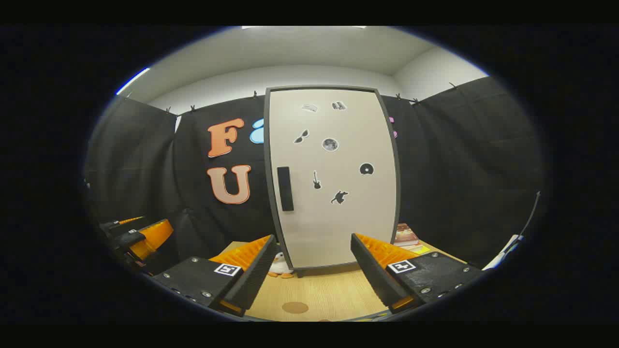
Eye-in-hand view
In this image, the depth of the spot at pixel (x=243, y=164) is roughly eight hundred eighty-six millimetres.
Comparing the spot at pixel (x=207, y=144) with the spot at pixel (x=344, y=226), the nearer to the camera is the spot at pixel (x=344, y=226).
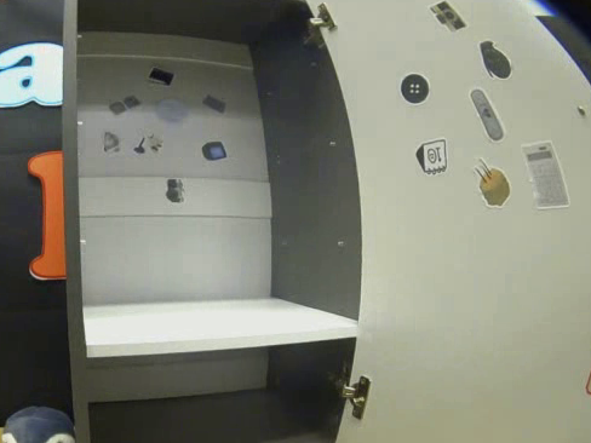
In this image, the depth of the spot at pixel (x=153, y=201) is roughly six hundred forty-five millimetres.
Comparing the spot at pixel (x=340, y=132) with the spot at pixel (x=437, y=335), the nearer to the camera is the spot at pixel (x=437, y=335).
